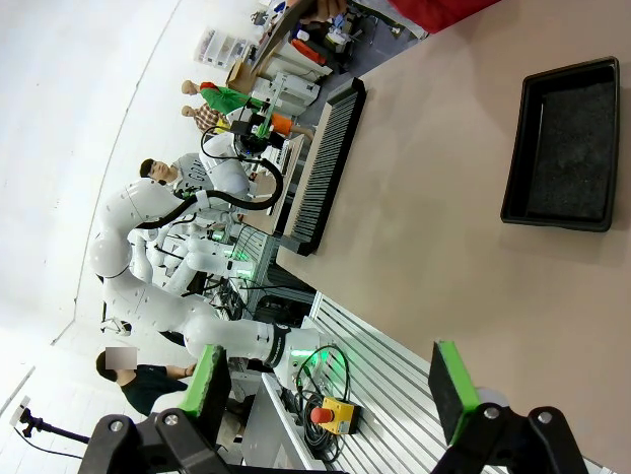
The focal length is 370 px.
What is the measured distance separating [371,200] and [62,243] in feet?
17.48

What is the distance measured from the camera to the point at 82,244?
15.035 ft

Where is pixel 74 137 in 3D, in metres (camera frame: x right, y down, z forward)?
(-3.427, -1.438, 4.279)

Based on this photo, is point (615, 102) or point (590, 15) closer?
point (615, 102)

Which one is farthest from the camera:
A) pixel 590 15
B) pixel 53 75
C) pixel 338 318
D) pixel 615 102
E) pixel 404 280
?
pixel 53 75

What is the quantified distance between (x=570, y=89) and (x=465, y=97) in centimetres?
21.4

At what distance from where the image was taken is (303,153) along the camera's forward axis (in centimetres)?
207.7

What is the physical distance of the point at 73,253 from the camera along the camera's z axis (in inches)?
178.65

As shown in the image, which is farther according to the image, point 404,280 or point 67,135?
point 67,135

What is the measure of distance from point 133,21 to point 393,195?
217.17 inches

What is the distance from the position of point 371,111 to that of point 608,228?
0.68 m

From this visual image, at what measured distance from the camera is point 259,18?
15.562ft

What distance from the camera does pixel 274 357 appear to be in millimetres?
1010

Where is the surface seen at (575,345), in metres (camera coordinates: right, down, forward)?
(0.237, 0.097, 0.263)

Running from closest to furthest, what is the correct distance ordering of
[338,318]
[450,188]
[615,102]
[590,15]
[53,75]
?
1. [615,102]
2. [590,15]
3. [450,188]
4. [338,318]
5. [53,75]

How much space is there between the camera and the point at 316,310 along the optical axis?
1159mm

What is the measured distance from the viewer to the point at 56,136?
415.1cm

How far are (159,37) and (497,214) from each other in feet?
18.36

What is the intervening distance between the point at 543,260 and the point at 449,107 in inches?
13.03

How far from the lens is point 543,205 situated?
1.102 ft

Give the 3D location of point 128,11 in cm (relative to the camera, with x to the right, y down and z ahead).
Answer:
(-276.3, -335.0, 417.1)

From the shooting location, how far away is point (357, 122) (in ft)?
2.96
